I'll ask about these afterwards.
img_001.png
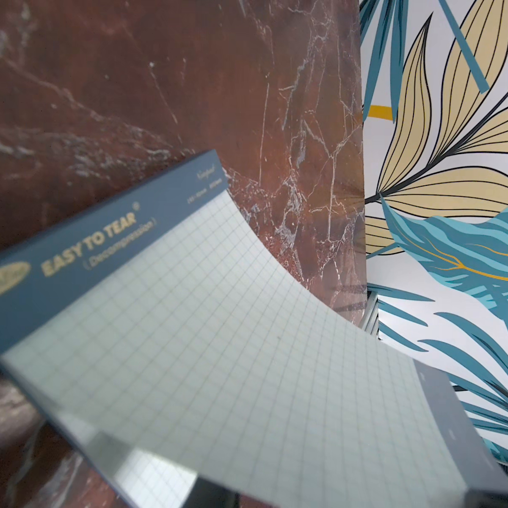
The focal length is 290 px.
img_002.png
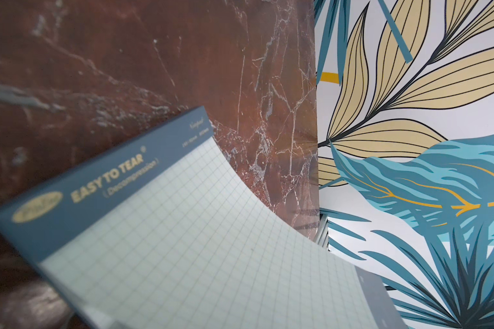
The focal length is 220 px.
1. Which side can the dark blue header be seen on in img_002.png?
left
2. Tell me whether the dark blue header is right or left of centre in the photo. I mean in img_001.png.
left
